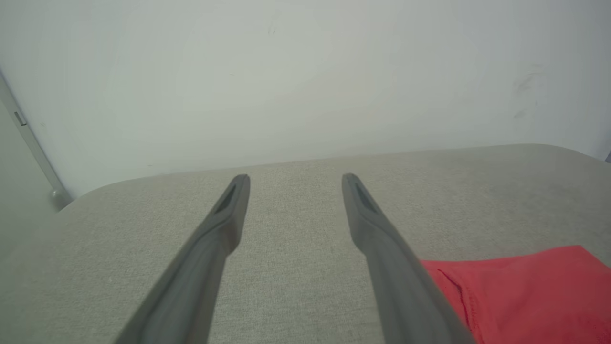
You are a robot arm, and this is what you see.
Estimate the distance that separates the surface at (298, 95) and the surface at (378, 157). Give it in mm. I get 268 mm.
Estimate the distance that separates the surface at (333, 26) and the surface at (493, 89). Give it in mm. I get 506 mm.
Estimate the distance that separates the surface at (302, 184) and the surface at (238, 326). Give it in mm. I get 232 mm.
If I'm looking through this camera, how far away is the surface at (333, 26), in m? Its depth is about 0.549 m.
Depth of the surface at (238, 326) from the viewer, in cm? Its depth is about 19.8 cm.
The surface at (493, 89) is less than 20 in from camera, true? No.
